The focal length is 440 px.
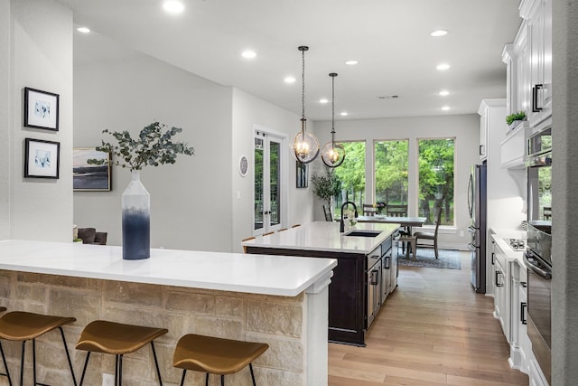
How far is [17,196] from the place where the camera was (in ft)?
9.50

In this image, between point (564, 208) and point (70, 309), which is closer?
point (564, 208)

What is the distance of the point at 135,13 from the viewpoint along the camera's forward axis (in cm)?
350

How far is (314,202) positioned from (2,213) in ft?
25.1

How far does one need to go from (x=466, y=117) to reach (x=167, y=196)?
20.4ft

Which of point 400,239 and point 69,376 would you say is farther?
point 400,239

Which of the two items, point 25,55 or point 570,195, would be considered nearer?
point 570,195

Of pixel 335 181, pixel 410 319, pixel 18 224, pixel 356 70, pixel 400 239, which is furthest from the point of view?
pixel 335 181

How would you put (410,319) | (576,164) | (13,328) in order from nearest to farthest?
(576,164), (13,328), (410,319)

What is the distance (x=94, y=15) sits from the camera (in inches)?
139

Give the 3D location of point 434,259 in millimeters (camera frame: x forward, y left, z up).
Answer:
(7895, -2644, -1211)

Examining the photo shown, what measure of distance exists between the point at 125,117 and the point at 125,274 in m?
5.31

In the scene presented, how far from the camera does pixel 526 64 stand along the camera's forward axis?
3373 millimetres

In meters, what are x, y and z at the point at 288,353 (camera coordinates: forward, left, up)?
(1.89, 0.00, -0.69)

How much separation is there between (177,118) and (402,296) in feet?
13.1

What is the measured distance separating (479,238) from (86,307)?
4.66 m

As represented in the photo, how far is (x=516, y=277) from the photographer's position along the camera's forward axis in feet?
10.8

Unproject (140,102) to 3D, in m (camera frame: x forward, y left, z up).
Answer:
(6.53, 2.23, 1.35)

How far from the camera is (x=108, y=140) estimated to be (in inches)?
268

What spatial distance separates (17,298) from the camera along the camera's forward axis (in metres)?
2.47

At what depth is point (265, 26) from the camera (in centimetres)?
383

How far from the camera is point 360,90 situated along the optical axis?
659 cm

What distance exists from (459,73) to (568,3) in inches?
183
